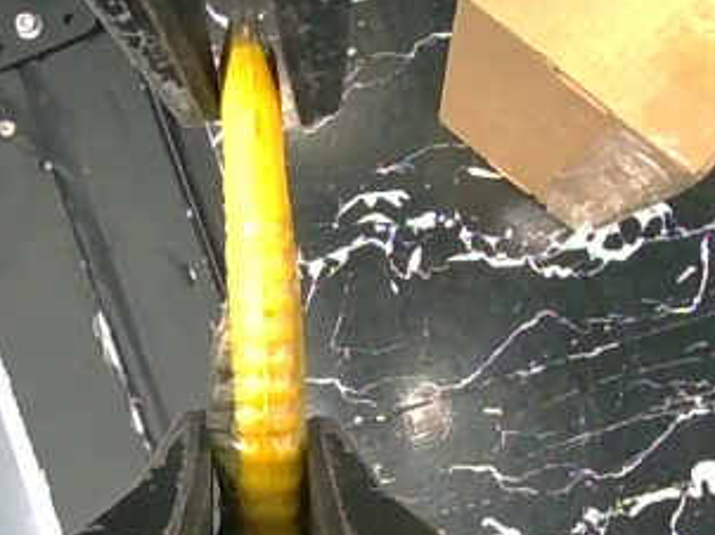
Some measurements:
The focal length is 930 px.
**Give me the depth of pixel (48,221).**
About 46.9cm from the camera.

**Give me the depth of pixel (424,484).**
About 46.1cm from the camera.

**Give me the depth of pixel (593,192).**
About 38.5cm from the camera.

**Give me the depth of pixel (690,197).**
About 46.9cm from the camera.

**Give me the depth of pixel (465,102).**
About 40.7cm from the camera.

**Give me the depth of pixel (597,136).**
About 31.9cm from the camera.

